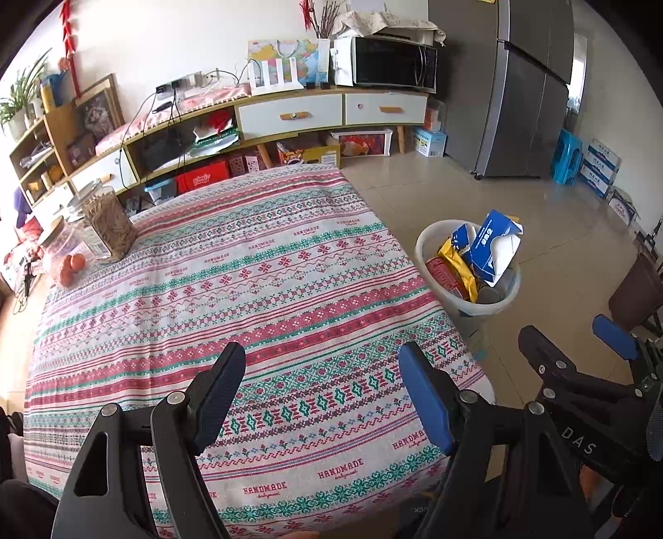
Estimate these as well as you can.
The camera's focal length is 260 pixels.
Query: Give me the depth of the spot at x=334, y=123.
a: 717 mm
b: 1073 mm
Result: b
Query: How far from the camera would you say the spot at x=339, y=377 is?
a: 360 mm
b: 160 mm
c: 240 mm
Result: c
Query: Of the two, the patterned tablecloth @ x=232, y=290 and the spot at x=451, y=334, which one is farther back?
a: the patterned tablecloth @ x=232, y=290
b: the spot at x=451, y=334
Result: a
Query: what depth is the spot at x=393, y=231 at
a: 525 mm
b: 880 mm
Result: b
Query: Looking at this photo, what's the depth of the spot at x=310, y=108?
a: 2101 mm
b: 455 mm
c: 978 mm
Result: c
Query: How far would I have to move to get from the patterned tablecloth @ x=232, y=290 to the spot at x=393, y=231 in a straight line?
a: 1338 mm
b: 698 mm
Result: b
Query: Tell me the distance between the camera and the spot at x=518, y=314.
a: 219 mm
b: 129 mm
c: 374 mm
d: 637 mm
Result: d
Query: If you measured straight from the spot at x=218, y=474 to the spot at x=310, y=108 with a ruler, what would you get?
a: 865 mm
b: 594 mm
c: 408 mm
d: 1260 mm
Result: d
